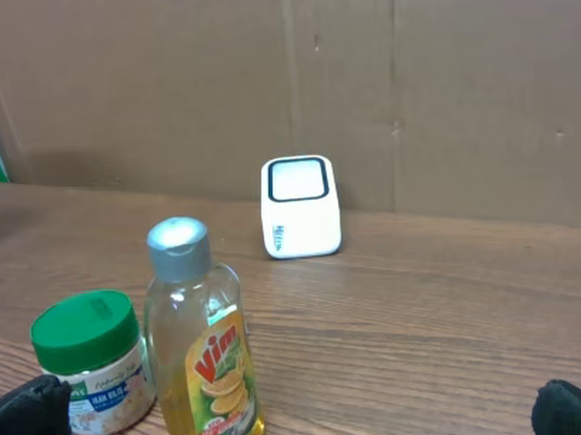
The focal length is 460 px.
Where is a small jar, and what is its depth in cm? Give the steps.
Position in the image: (84, 333)
Edges: (73, 297), (118, 431)
Size in pixels = √((118 − 73)² + (431 − 297)²) = 141 px
Real size ≈ 10.0 cm
Depth = focal length × real size / size in pixels = 460 × 10.0 / 141 = 32.6 cm
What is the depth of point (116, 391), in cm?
31.2
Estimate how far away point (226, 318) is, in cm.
25.3
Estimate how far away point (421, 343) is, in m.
0.39
